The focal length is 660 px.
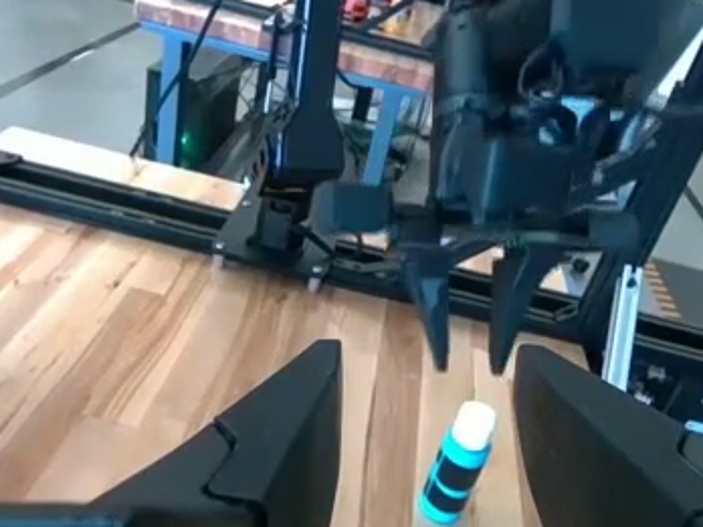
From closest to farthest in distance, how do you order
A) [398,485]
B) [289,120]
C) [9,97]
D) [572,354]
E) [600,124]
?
[600,124] → [398,485] → [289,120] → [572,354] → [9,97]

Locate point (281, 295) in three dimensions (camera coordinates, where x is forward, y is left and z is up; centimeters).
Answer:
(69.3, 7.3, -3.4)

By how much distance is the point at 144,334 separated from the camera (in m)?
0.601

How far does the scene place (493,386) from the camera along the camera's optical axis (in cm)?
64.0

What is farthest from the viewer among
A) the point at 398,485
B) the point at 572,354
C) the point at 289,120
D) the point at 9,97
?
the point at 9,97

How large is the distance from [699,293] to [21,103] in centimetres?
312.3

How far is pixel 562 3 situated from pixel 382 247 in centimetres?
49.7

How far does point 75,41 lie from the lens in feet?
12.585

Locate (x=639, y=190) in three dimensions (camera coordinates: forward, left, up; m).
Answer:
(0.631, -0.282, 0.071)

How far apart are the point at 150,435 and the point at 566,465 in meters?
0.472

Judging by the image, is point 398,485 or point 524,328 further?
point 524,328

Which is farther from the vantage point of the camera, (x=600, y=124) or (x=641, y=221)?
(x=641, y=221)

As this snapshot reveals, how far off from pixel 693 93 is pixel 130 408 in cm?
55.8

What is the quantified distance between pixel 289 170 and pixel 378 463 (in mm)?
293

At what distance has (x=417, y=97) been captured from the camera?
168.5cm

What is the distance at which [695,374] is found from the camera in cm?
71.8

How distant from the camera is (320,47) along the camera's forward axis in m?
0.610

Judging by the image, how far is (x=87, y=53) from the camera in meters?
3.722

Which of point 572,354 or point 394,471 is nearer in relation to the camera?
point 394,471

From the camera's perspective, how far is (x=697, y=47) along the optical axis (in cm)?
58.0

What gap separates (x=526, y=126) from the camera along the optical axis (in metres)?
0.331

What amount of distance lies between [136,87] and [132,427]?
3.257 meters

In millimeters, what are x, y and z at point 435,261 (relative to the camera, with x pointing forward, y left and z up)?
(360, -47, 1)
